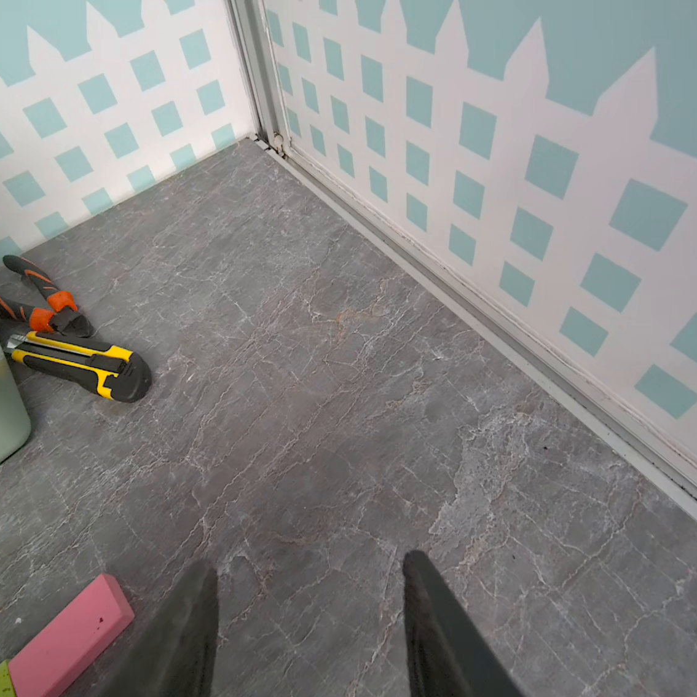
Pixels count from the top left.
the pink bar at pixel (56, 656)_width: 3.2 cm.
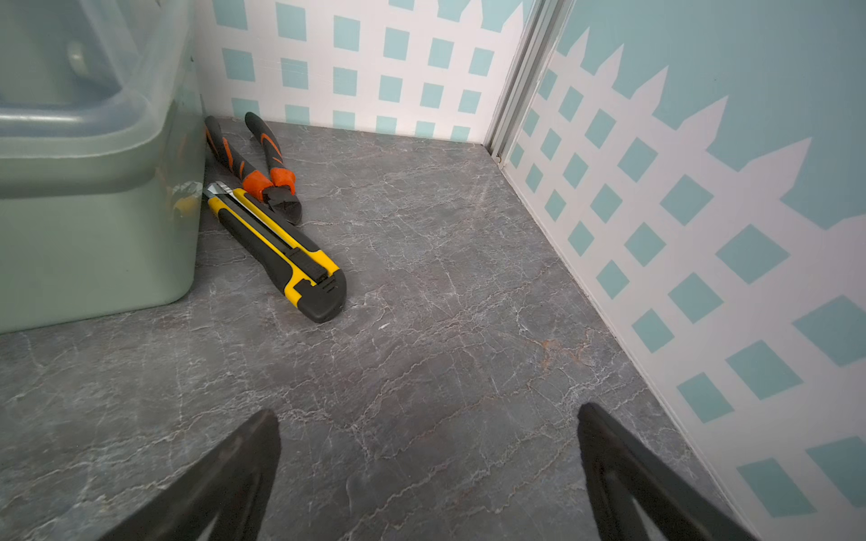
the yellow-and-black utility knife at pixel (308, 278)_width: 3.5 cm.
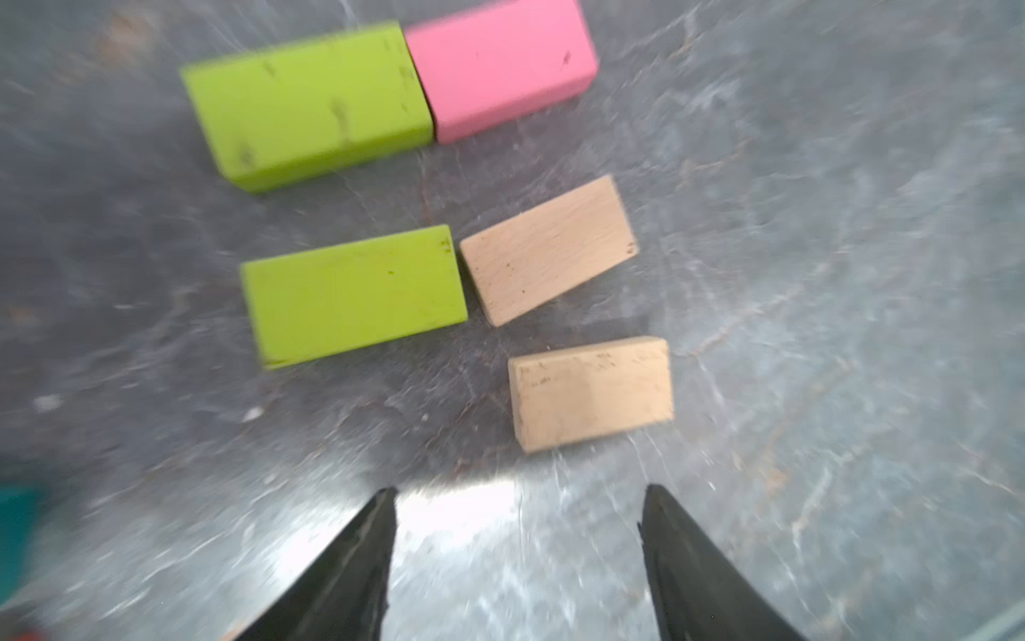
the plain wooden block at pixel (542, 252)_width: 2.9 cm.
